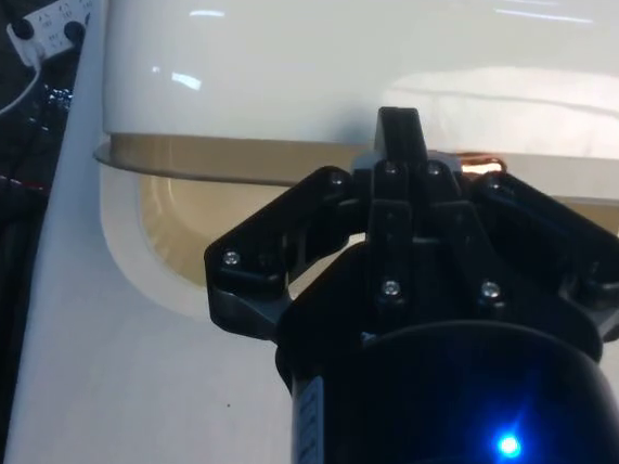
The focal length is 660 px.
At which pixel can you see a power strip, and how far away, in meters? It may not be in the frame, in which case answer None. column 54, row 16, 1.27 m
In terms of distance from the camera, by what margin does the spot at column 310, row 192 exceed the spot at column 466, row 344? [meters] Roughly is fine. 0.06 m.
